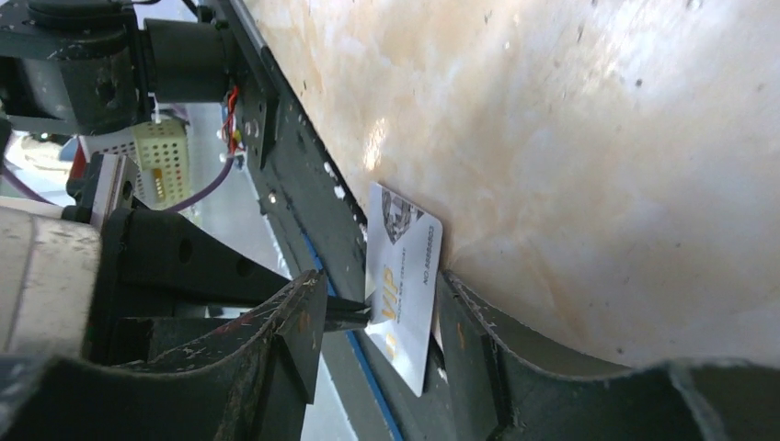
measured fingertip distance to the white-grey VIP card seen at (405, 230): 1 in
